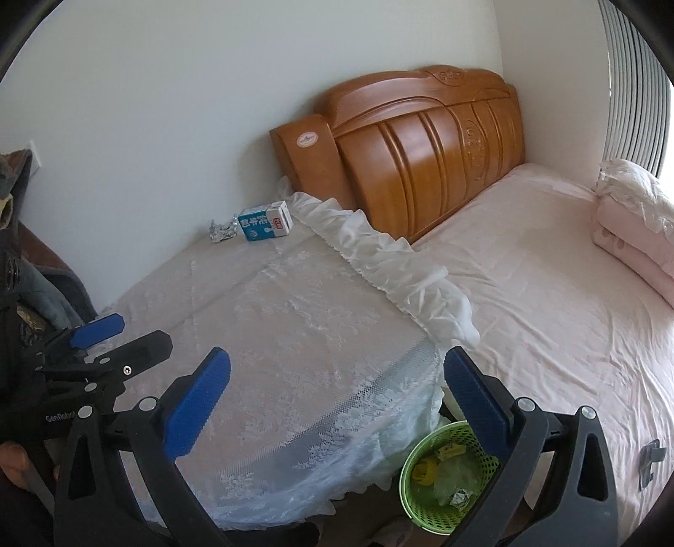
Question: The spot at (366, 423) and the spot at (541, 171): which is further from the camera?
Answer: Probably the spot at (541, 171).

Question: What's the depth of the spot at (440, 274) in this frame?
Answer: I'd estimate 0.353 metres.

Question: how far behind the spot at (318, 435), depth-wise, is the spot at (442, 219)?
Answer: About 0.668 metres.

